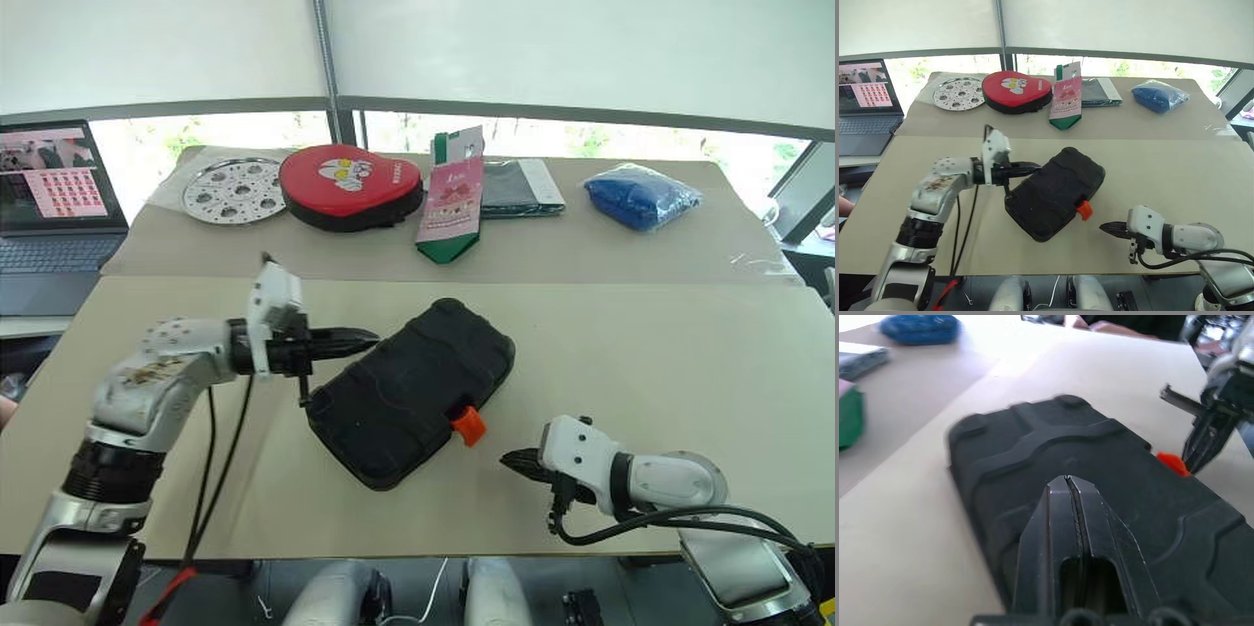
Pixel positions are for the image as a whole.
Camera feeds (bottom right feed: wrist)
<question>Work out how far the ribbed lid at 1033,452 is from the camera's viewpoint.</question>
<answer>19.4 cm</answer>
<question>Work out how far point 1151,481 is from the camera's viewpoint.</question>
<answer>17.6 cm</answer>
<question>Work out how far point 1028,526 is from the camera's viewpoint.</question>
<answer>6.7 cm</answer>
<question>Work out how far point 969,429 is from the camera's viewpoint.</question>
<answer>21.4 cm</answer>
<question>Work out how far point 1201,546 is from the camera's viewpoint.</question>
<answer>13.5 cm</answer>
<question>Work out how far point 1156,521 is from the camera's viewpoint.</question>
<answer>15.1 cm</answer>
